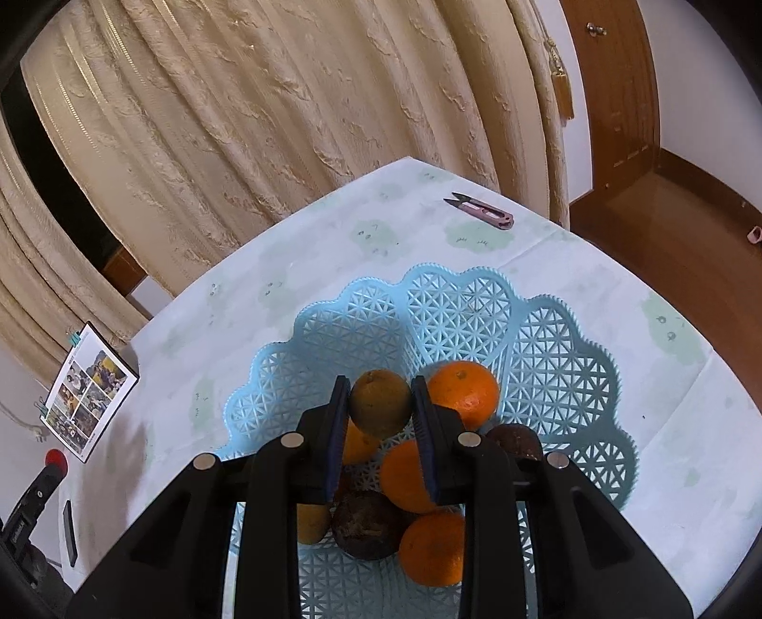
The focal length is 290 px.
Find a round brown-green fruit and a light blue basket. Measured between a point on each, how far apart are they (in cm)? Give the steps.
Round brown-green fruit: at (379, 398), depth ≈ 11.1 cm
Light blue basket: at (559, 383), depth ≈ 12.1 cm
Difference in the image plane ≈ 8.9 cm
Depth difference = 12.1 − 11.1 = 1.0 cm
Distance = √(difference in the image plane² + depth difference²) = √(8.9² + 1.0²) = 9.0 cm
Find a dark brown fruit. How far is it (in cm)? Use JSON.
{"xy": [369, 525], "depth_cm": 11.6}
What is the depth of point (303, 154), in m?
0.59
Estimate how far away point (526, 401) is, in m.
0.14
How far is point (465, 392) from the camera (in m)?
0.14
